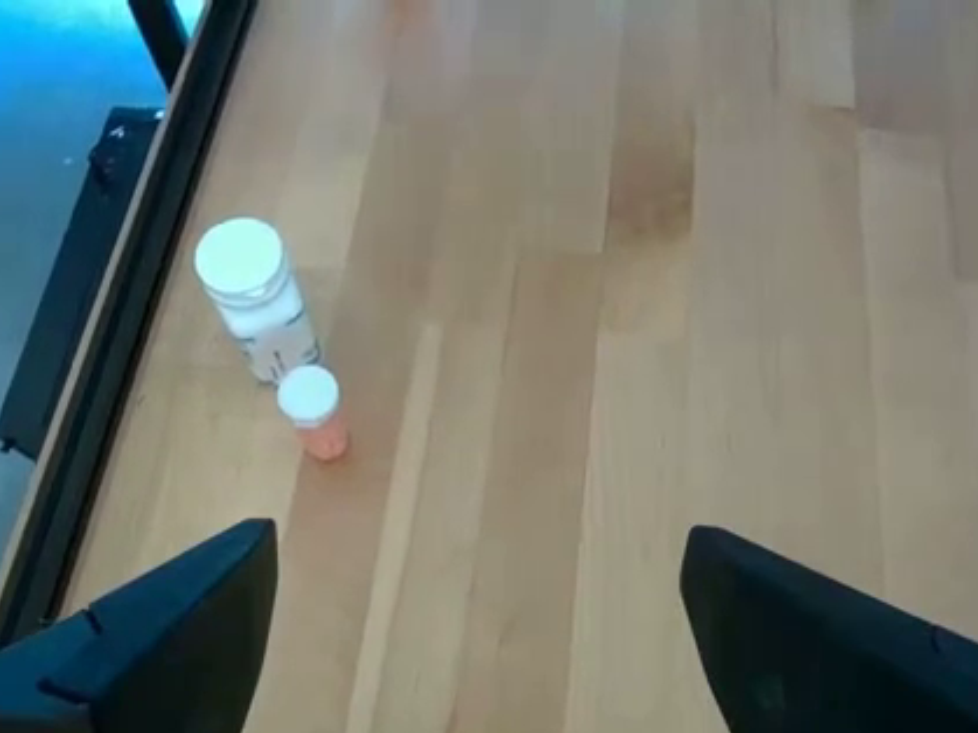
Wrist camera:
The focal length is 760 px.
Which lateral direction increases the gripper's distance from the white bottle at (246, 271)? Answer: right
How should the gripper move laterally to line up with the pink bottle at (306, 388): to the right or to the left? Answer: left
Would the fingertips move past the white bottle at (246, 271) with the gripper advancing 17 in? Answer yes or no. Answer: yes
